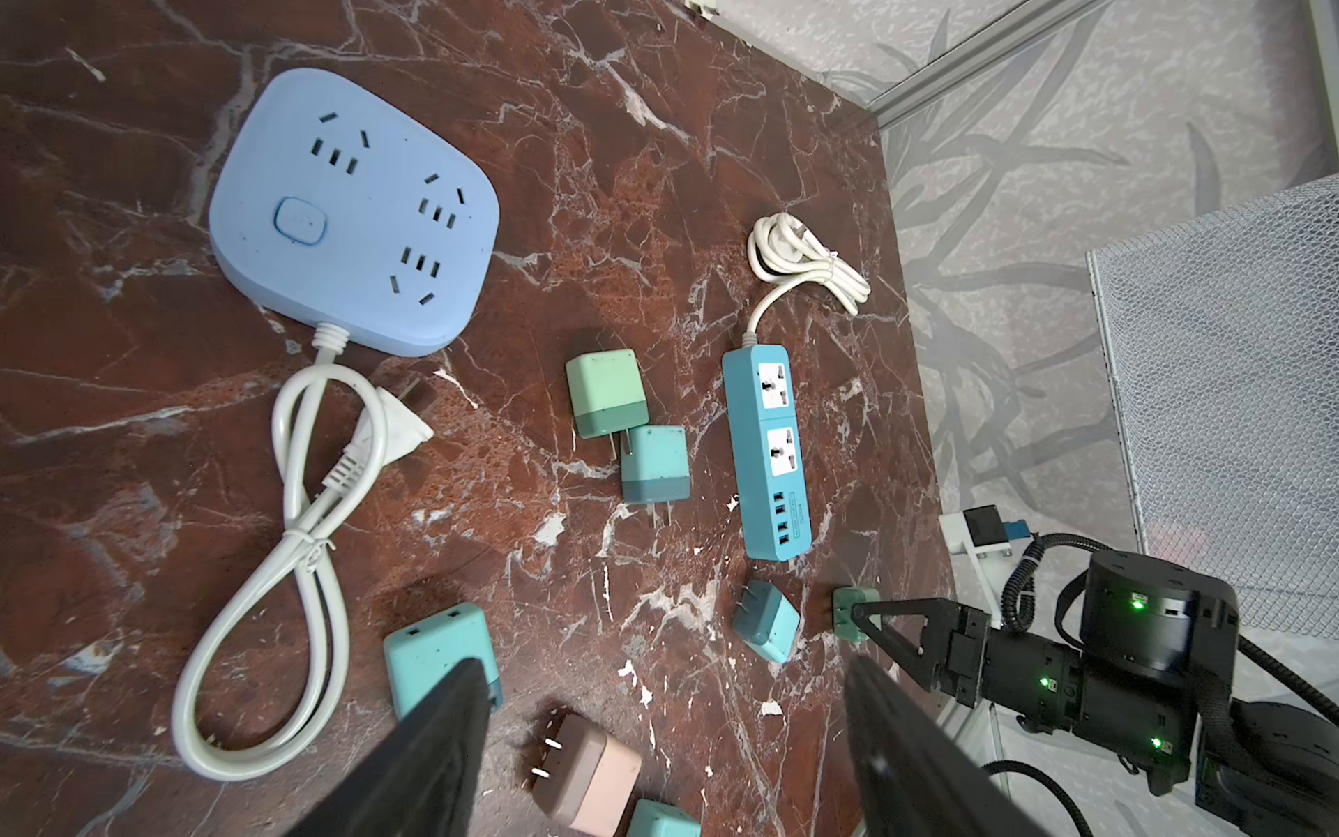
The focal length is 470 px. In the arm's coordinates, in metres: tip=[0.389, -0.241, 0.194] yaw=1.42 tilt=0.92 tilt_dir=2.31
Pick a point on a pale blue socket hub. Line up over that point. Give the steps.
Pale blue socket hub: pixel (425, 649)
Going straight down, the gripper lands at: (425, 588)
Error right in the image ≈ -0.004 m
Error up in the image ≈ -0.021 m
Image right, in the arm's axes = (cos(yaw), sin(yaw)) = (cos(1.42), sin(1.42)) = (0.150, 0.989)
Image up, in the arm's axes = (-sin(yaw), cos(yaw)) = (-0.989, 0.150)
Move = error right × image right + error up × image up = -0.004 × (0.150, 0.989) + (-0.021) × (-0.989, 0.150) = (0.020, -0.007) m
Goal = tip + move = (0.389, -0.241) + (0.020, -0.007) = (0.409, -0.248) m
Distance to move = √(0.020² + (-0.007)²) = 0.021 m
Lined up already (within 0.02 m)? 0.021 ≥ 0.02, so no
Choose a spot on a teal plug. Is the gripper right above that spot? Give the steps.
Teal plug: pixel (607, 390)
Going straight down, the gripper lands at: (425, 588)
Error right in the image ≈ 0.083 m
Error up in the image ≈ 0.101 m
Image right, in the arm's axes = (cos(yaw), sin(yaw)) = (cos(1.42), sin(1.42)) = (0.150, 0.989)
Image up, in the arm's axes = (-sin(yaw), cos(yaw)) = (-0.989, 0.150)
Move = error right × image right + error up × image up = 0.083 × (0.150, 0.989) + 0.101 × (-0.989, 0.150) = (-0.087, 0.097) m
Goal = tip + move = (0.389, -0.241) + (-0.087, 0.097) = (0.302, -0.144) m
Distance to move = √((-0.087)² + 0.097²) = 0.130 m
Lined up (within 0.02 m)? 0.130 ≥ 0.02, so no
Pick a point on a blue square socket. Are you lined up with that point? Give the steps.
Blue square socket: pixel (764, 617)
Going straight down, the gripper lands at: (425, 588)
Error right in the image ≈ 0.228 m
Error up in the image ≈ -0.036 m
Image right, in the arm's axes = (cos(yaw), sin(yaw)) = (cos(1.42), sin(1.42)) = (0.150, 0.989)
Image up, in the arm's axes = (-sin(yaw), cos(yaw)) = (-0.989, 0.150)
Move = error right × image right + error up × image up = 0.228 × (0.150, 0.989) + (-0.036) × (-0.989, 0.150) = (0.070, 0.220) m
Goal = tip + move = (0.389, -0.241) + (0.070, 0.220) = (0.459, -0.021) m
Distance to move = √(0.070² + 0.220²) = 0.231 m
Lined up (within 0.02 m)? 0.231 ≥ 0.02, so no
